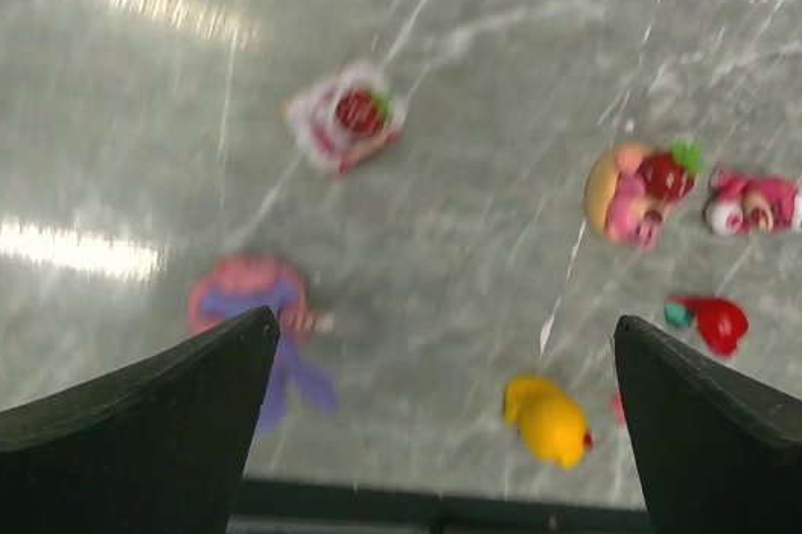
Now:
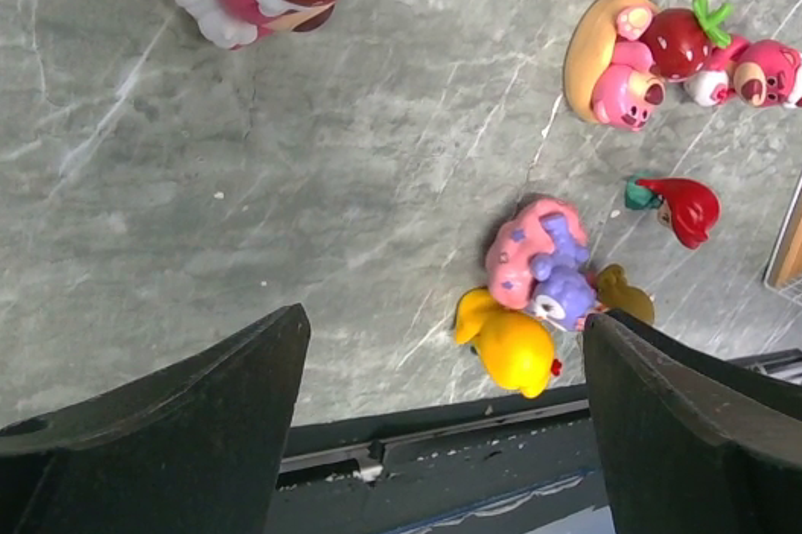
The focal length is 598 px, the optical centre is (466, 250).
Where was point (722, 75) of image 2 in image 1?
[733, 207]
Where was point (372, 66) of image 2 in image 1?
[427, 195]
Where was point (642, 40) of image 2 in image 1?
[638, 175]
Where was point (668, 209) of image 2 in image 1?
[698, 322]
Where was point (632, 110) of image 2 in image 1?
[636, 229]
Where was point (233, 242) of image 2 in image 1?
[324, 314]
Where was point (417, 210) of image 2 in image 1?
[465, 306]
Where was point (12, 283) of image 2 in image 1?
[184, 324]
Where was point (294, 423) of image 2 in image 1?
[358, 485]
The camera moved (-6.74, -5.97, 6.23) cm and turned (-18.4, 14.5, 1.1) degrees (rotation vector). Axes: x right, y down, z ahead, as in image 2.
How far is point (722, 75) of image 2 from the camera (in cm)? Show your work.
Same point in image 1: (733, 207)
Lens distortion: small
With the camera's turn undone = (733, 207) rotated by (18.4, -14.5, -1.1) degrees = (576, 9)
Shift in x = 576 - 722 = -146 px
Pixels from centre = 576 - 466 = 110 px
Depth = (focal length * move right - pixels from centre * move ahead) / shift = (598 * (-6.74) - 110 * 6.23) / (-146) = (-4030.52 - 685.3) / (-146) = -4715.82 / (-146) = 32.3 cm
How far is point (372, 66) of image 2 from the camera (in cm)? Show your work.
Same point in image 1: (427, 195)
Lens distortion: small
With the camera's turn undone = (427, 195) rotated by (18.4, -14.5, -1.1) degrees = (253, -19)
Shift in x = 253 - 372 = -119 px
Pixels from centre = 253 - 466 = -213 px
Depth = (focal length * move right - pixels from centre * move ahead) / shift = (598 * (-6.74) - (-213) * 6.23) / (-119) = (-4030.52 - (-1326.99)) / (-119) = -2703.53 / (-119) = 22.7 cm
